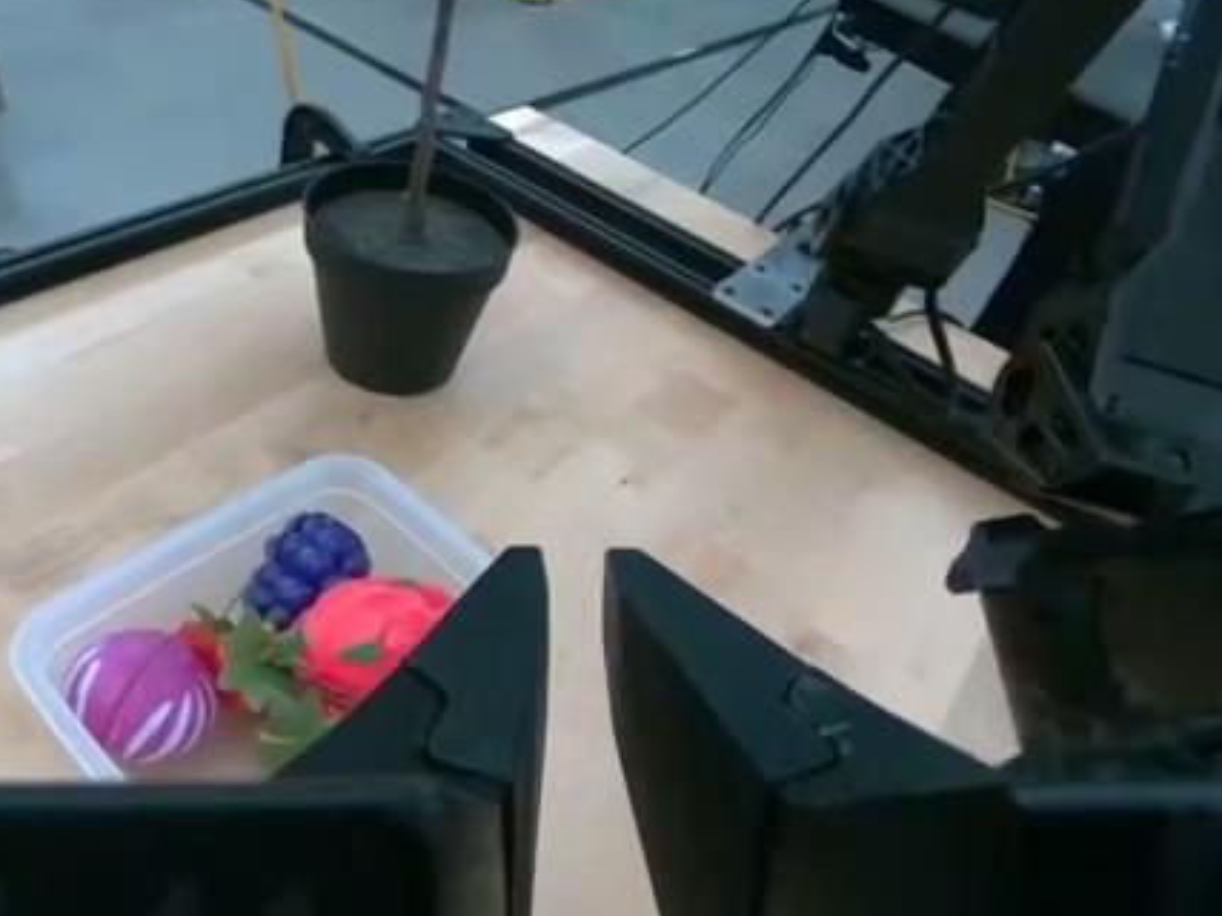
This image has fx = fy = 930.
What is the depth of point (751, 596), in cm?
49.0
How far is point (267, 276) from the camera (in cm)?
61.6
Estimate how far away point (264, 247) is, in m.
0.642
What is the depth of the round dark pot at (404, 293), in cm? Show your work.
Physical size ≈ 10.1 cm
Edge pixels: (316, 277), (502, 277)
Size in pixels = 502 - 316 = 186 px
Distance = focal length × physical size / size in pixels = 930 × 10.1 / 186 = 50.5 cm
